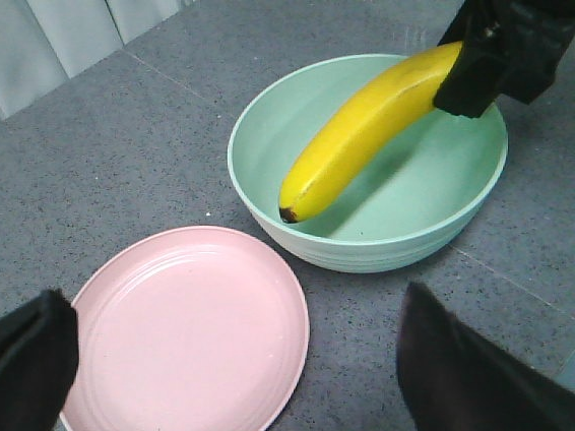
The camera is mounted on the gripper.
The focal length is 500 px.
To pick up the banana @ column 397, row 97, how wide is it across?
1.6 inches

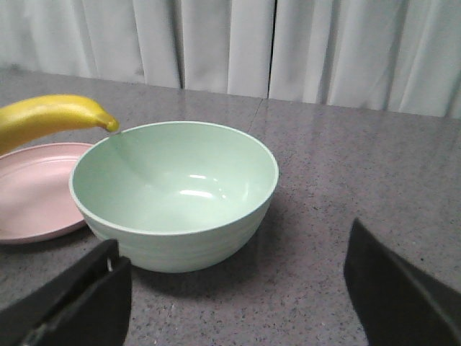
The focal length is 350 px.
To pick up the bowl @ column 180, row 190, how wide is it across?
6.6 inches

